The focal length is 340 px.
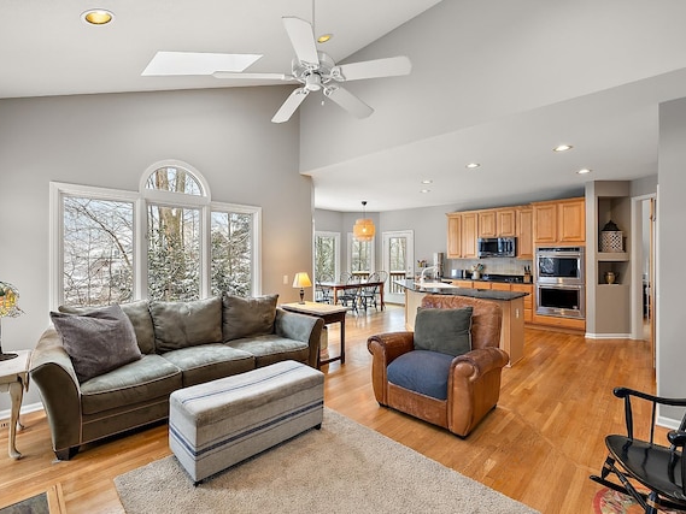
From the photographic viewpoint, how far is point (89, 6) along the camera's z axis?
195 centimetres

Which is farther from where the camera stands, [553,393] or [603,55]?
[553,393]

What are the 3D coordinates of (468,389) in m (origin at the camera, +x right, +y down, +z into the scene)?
(0.90, 0.96, 2.51)

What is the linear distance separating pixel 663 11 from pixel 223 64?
9.44 ft

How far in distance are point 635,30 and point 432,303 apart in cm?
251

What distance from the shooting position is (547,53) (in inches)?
109

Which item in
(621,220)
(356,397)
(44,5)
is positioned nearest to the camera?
(44,5)

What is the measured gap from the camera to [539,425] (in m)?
2.82

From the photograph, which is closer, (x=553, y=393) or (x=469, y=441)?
(x=469, y=441)

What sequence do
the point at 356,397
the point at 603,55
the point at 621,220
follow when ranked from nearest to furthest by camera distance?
the point at 603,55, the point at 356,397, the point at 621,220

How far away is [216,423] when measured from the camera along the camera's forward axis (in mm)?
2074

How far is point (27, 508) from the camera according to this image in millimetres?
1221

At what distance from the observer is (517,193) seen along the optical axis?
671cm

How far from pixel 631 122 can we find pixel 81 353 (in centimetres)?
503

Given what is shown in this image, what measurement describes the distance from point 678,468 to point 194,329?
3.52 metres

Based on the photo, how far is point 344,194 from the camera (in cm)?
690

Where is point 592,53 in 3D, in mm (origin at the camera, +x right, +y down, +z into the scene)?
(1802, -1479, 2560)

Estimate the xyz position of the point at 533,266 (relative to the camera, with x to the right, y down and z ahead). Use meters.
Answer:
(3.53, 0.18, 6.54)

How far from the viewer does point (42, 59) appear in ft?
7.67

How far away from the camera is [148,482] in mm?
2045

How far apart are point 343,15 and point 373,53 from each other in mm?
867

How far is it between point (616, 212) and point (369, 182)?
415 cm

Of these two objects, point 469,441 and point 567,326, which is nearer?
point 469,441
